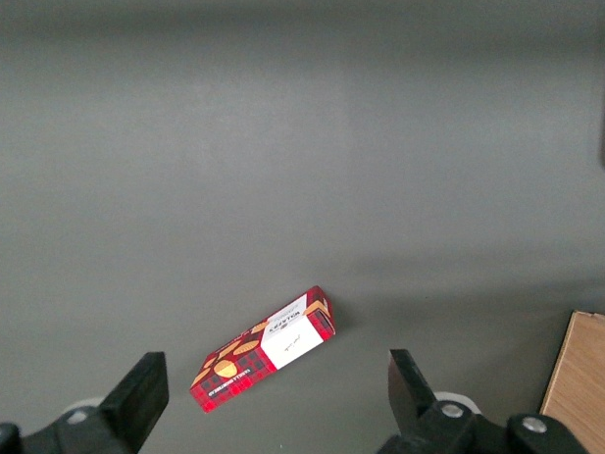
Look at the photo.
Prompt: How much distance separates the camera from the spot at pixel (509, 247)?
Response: 21.8 inches

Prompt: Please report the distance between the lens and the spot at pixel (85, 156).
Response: 21.5 inches

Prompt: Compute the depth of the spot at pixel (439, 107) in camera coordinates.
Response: 20.7 inches

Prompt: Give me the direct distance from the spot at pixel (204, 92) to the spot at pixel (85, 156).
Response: 7.7 inches

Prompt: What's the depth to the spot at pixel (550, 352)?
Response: 22.6 inches

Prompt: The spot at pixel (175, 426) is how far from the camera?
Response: 23.8 inches

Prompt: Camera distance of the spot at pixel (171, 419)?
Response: 24.2 inches

